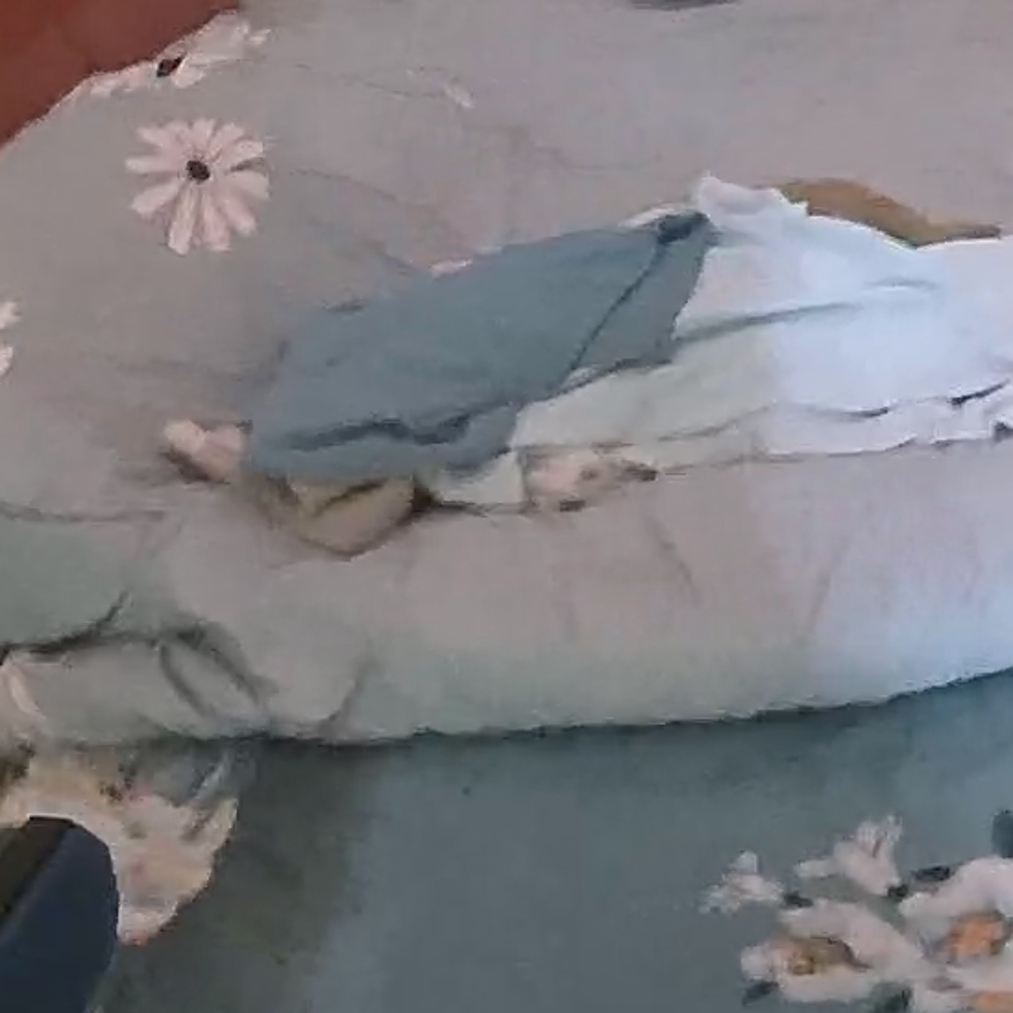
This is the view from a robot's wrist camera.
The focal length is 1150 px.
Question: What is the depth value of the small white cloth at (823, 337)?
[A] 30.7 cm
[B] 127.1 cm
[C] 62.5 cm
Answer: C

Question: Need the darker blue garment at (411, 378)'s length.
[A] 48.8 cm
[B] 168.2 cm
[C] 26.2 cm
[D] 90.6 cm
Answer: C

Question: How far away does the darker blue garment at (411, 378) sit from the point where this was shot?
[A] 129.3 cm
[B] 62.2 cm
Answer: B

